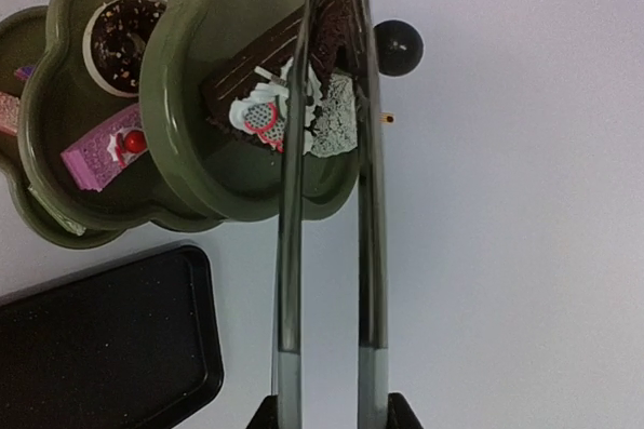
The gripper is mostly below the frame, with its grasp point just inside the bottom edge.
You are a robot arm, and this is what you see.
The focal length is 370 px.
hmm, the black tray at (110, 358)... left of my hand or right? left
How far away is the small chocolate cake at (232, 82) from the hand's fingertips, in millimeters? 129
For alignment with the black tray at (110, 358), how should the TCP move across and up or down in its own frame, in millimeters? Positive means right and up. (-262, -213)
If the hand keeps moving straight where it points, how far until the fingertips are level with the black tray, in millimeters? 195
